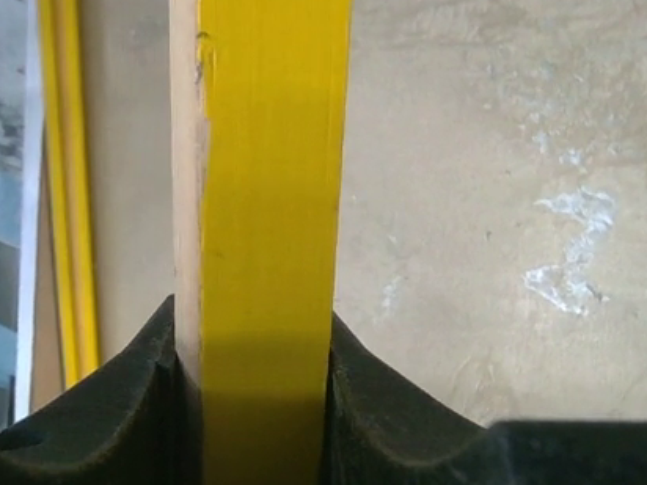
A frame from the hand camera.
Q1. please estimate depth for pixel (622, 96)
A1. 295 mm

Q2. What's the camera depth reading for pixel (242, 319)?
A2. 88 mm

Q3. So how far away from us is pixel (85, 251) in this picture?
A3. 411 mm

Q4. If I drew a straight line from pixel (404, 204) to pixel (3, 29), how long would it be?
A4. 255 mm

